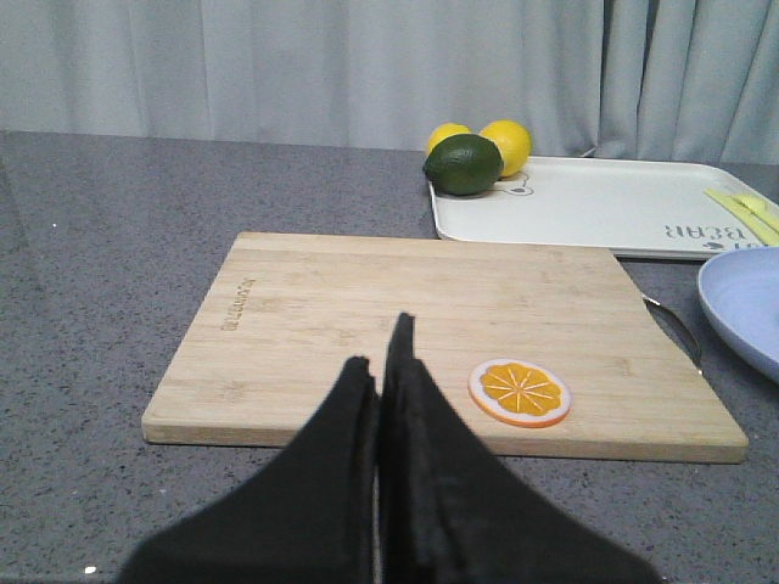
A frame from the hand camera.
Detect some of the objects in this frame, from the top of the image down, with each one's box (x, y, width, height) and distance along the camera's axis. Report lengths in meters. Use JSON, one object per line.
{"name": "yellow lemon", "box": [480, 119, 52, 59], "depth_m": 0.700}
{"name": "yellow lemon", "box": [426, 123, 46, 32], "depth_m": 0.714}
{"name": "green avocado", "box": [424, 134, 80, 62], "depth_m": 0.640}
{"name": "white tray", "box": [430, 157, 349, 102], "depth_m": 0.666}
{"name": "wooden cutting board", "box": [142, 232, 605, 230], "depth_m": 0.402}
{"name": "light blue bowl", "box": [697, 247, 82, 136], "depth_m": 0.492}
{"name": "orange slice", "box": [469, 359, 103, 69], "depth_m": 0.347}

